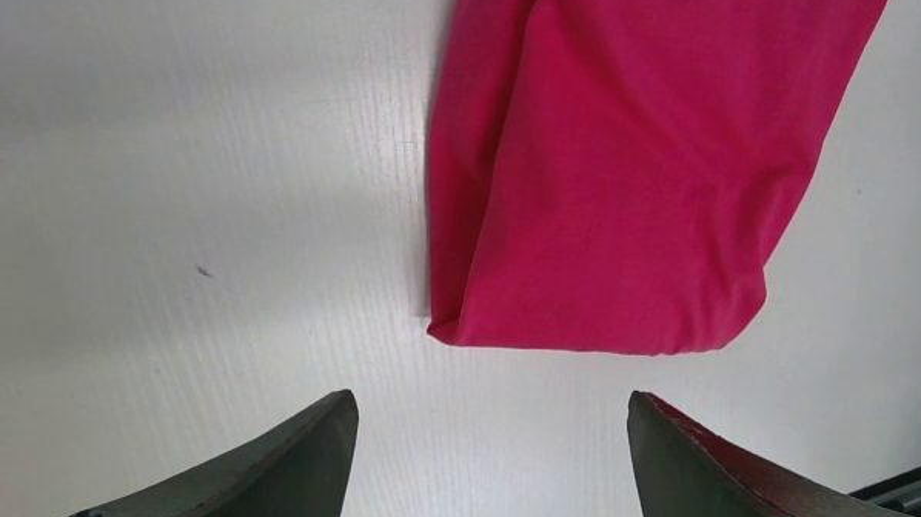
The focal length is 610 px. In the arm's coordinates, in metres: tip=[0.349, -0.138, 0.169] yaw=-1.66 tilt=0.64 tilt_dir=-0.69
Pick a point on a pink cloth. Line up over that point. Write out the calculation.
Pink cloth: pixel (635, 105)
Where the gripper would land: (368, 260)
Error right in the image ~ 0.104 m
Error up in the image ~ 0.068 m
Image right, in the arm's axes = (cos(yaw), sin(yaw)) = (cos(-1.66), sin(-1.66)) = (-0.089, -0.996)
Image up, in the arm's axes = (-sin(yaw), cos(yaw)) = (0.996, -0.089)
Move = error right * image right + error up * image up = 0.104 * (-0.089, -0.996) + 0.068 * (0.996, -0.089) = (0.058, -0.110) m
New position = tip + move = (0.349, -0.138) + (0.058, -0.110) = (0.407, -0.248) m
Length of the move = sqrt(0.058**2 + (-0.110)**2) = 0.124 m
Already lined up (within 0.02 m)? 0.124 >= 0.02, so no
